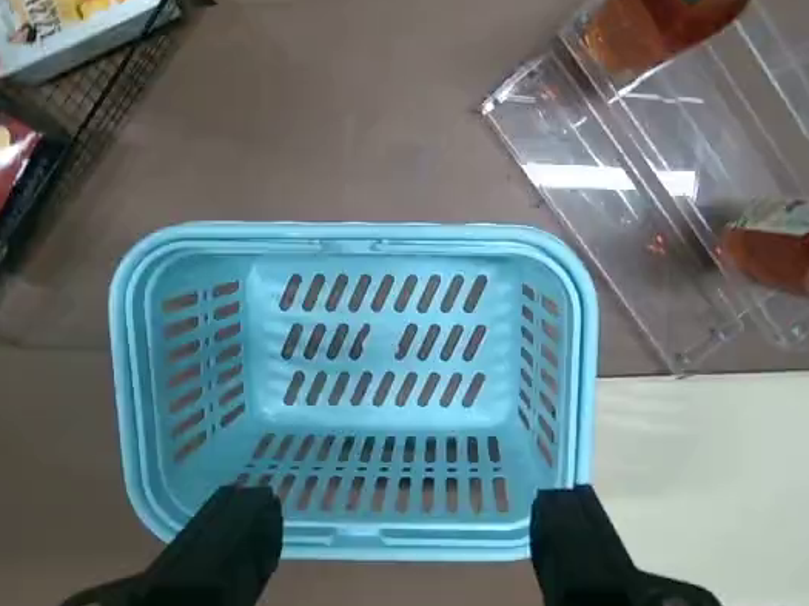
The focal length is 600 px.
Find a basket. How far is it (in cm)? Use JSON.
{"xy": [390, 375], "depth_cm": 58.2}
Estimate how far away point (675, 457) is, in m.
0.592
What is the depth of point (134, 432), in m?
0.405
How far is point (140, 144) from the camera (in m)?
0.548
